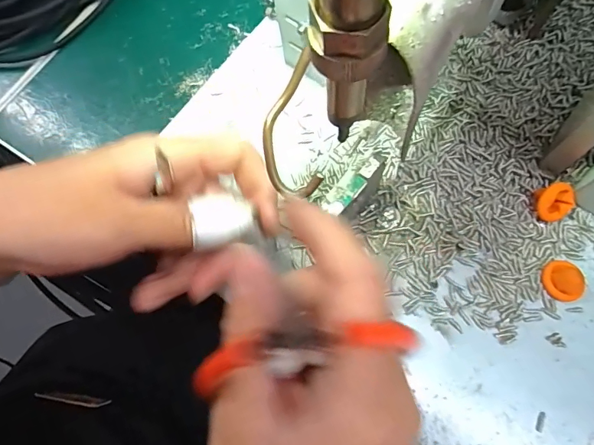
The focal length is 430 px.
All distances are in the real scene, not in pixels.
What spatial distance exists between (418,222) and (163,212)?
130mm

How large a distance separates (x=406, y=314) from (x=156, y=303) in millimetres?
121

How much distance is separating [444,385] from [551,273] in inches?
3.03

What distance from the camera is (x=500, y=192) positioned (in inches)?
9.06

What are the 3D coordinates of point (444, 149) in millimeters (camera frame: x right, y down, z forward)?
(82, -41, 240)

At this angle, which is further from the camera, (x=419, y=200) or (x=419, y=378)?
(x=419, y=200)

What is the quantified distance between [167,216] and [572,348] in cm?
19.8

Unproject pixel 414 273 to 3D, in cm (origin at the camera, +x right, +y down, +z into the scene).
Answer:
(6.0, 2.6, 22.2)

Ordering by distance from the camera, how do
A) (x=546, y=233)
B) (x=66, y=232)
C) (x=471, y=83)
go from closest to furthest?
(x=66, y=232)
(x=546, y=233)
(x=471, y=83)

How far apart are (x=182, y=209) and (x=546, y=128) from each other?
0.654ft

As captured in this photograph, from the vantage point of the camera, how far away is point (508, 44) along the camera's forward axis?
25.6cm

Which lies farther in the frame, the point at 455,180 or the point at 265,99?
the point at 265,99

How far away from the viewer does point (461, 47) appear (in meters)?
0.258

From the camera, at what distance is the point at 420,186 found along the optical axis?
234mm

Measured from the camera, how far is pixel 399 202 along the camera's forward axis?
0.231 metres

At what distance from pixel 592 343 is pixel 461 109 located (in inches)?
5.42

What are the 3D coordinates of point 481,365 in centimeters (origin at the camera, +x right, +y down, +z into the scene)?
(8.9, 6.9, 20.7)

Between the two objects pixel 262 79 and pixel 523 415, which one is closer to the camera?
pixel 523 415

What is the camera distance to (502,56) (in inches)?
10.00

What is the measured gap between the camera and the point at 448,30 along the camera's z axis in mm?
127

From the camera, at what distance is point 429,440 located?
0.198 metres

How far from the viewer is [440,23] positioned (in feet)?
0.411

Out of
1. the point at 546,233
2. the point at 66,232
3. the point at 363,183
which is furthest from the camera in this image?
the point at 546,233
